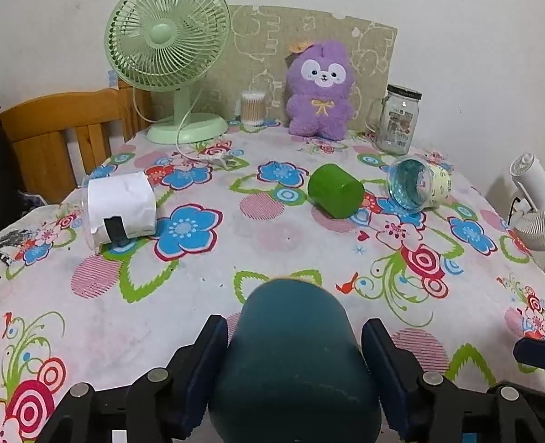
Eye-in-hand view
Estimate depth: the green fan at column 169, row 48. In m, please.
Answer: Relative to the camera, the green fan at column 169, row 48 sits at a depth of 0.367 m.
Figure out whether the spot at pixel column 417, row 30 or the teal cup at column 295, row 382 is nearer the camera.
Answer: Comparing the teal cup at column 295, row 382 and the spot at pixel column 417, row 30, the smaller distance from the camera belongs to the teal cup at column 295, row 382.
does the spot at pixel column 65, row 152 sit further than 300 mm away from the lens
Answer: Yes.
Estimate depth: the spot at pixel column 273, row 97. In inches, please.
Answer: The estimated depth of the spot at pixel column 273, row 97 from the camera is 24.4 in.
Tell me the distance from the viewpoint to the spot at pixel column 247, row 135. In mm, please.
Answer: The spot at pixel column 247, row 135 is at a depth of 546 mm.
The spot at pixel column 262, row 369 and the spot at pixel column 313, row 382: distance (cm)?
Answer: distance from the spot at pixel column 262, row 369 to the spot at pixel column 313, row 382 is roughly 1.6 cm
